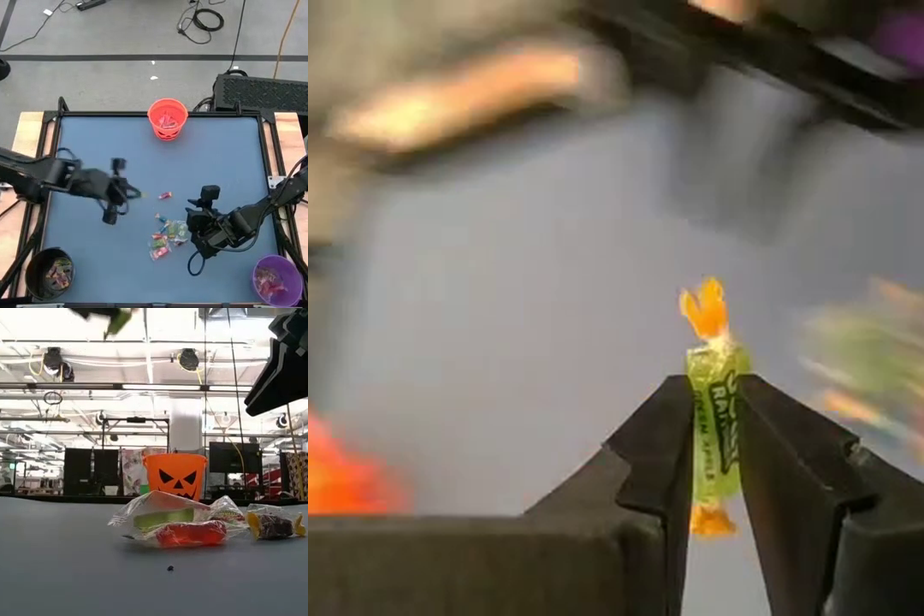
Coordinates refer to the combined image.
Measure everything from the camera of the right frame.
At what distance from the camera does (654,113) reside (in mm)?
543

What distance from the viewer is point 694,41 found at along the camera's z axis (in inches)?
9.35

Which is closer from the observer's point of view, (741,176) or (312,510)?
(312,510)

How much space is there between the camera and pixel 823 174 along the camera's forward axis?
0.427 meters

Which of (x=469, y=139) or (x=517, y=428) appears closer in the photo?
(x=517, y=428)

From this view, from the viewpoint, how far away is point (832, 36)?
242mm

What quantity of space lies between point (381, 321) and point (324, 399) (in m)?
0.082

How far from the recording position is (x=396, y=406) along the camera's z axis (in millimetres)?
467

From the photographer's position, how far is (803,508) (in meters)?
0.067

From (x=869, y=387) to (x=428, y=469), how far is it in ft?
1.038

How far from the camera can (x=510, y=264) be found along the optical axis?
50.5 cm

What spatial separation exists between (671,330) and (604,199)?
0.526ft

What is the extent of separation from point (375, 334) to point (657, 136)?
0.319m

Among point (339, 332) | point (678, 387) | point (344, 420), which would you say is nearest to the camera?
point (678, 387)

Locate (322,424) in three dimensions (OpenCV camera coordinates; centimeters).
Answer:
(-24.7, 9.9, 48.9)

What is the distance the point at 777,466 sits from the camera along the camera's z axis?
0.254 ft

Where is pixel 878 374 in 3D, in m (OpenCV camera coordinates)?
(0.161, 0.040, 0.325)

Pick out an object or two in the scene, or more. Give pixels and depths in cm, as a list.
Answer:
- green candy (711, 416): 10.4 cm
